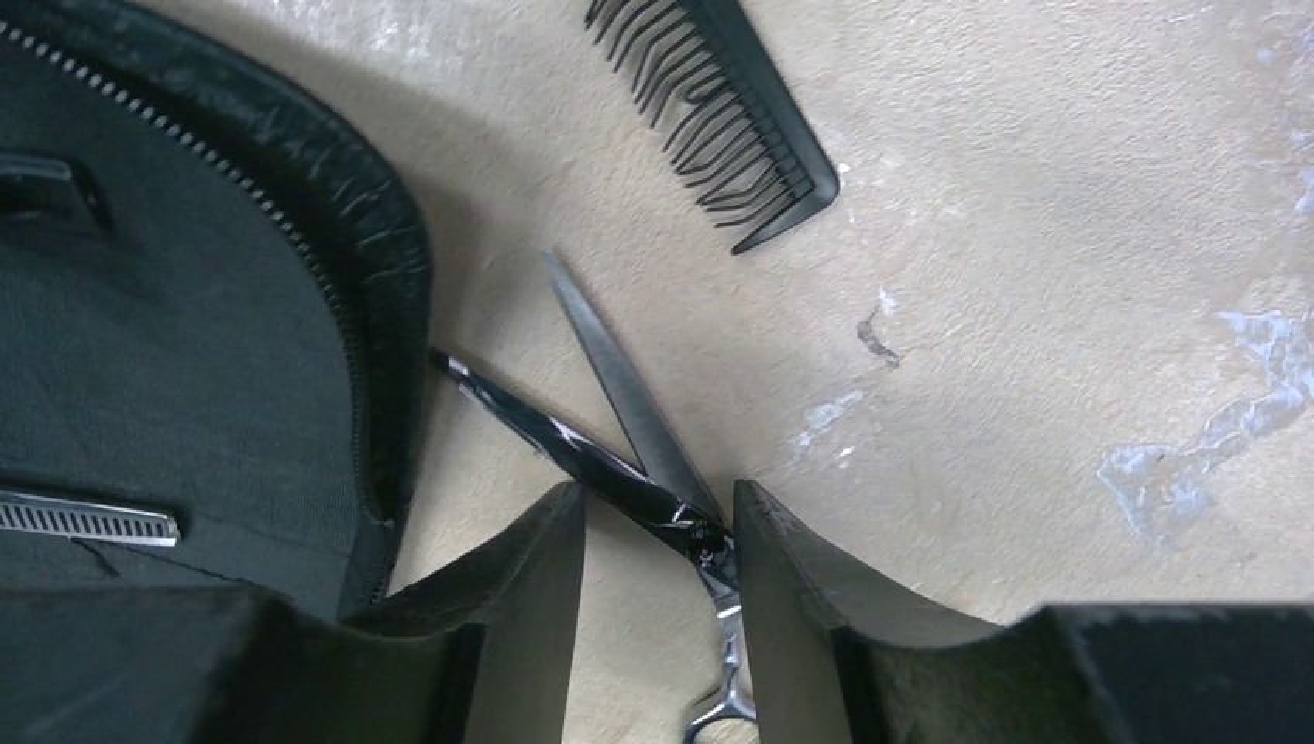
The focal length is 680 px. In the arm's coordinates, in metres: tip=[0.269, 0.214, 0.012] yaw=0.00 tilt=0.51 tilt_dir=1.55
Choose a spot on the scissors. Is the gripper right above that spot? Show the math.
Scissors: pixel (659, 495)
Spot straight below the gripper: (661, 497)
Gap right in the image ≈ -0.001 m
Gap up in the image ≈ 0.000 m
Image right, in the arm's axes = (cos(yaw), sin(yaw)) = (cos(0.00), sin(0.00)) = (1.000, 0.000)
Image up, in the arm's axes = (-sin(yaw), cos(yaw)) = (0.000, 1.000)
Move = gap right × image right + gap up × image up = -0.001 × (1.000, 0.000) + 0.000 × (0.000, 1.000) = (-0.001, 0.000) m
New position = tip + move = (0.269, 0.214) + (-0.001, 0.000) = (0.268, 0.214) m
Distance to move = √((-0.001)² + 0.000²) = 0.001 m
Lined up (within 0.02 m)? 0.001 < 0.02, so yes
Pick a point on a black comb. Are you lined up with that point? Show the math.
Black comb: pixel (741, 146)
Spot straight below the gripper: (661, 497)
Gap right in the image ≈ 0.015 m
Gap up in the image ≈ 0.073 m
Image right, in the arm's axes = (cos(yaw), sin(yaw)) = (cos(0.00), sin(0.00)) = (1.000, 0.000)
Image up, in the arm's axes = (-sin(yaw), cos(yaw)) = (0.000, 1.000)
Move = gap right × image right + gap up × image up = 0.015 × (1.000, 0.000) + 0.073 × (0.000, 1.000) = (0.015, 0.073) m
New position = tip + move = (0.269, 0.214) + (0.015, 0.073) = (0.284, 0.287) m
Distance to move = √(0.015² + 0.073²) = 0.075 m
Lined up (within 0.02 m)? 0.075 ≥ 0.02, so no
